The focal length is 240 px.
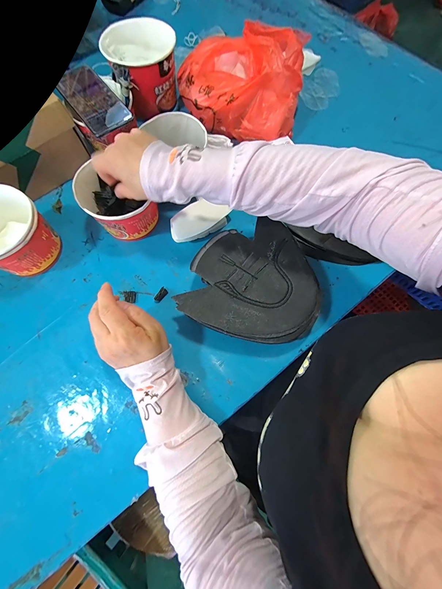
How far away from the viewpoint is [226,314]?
1.063 feet

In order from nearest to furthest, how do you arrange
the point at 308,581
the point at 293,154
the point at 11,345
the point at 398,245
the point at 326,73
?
the point at 308,581, the point at 398,245, the point at 293,154, the point at 11,345, the point at 326,73

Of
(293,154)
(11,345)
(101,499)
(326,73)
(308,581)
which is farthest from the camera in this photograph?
(326,73)

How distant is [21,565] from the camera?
0.942 feet

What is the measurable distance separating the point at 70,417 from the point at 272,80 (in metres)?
0.601

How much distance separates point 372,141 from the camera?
1.695ft

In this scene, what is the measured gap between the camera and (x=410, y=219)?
0.206m

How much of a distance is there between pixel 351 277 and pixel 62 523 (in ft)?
1.708

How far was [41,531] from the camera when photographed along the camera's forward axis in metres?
0.297

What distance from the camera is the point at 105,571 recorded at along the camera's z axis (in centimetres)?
46.6

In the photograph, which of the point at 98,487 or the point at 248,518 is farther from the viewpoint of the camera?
the point at 98,487

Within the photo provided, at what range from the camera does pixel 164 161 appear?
0.949 ft

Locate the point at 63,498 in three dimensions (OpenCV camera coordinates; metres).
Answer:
(-0.199, 0.257, 0.309)

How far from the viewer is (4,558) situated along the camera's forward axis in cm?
28.8

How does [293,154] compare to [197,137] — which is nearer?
[293,154]

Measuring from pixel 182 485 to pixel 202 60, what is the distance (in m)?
0.641

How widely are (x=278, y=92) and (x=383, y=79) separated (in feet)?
1.042

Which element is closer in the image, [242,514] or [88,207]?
[242,514]

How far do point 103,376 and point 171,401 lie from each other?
0.129m

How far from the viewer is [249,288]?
33.8 cm

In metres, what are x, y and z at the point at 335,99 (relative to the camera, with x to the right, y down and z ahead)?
(0.249, -0.425, 0.533)

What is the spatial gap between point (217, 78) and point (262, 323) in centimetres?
46.0

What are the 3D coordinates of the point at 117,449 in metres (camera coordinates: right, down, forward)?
(-0.138, 0.207, 0.327)
